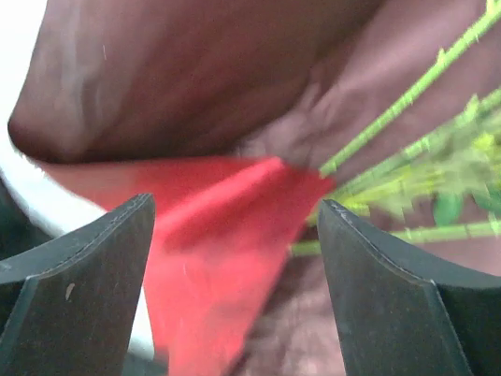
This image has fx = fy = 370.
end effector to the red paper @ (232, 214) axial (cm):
7
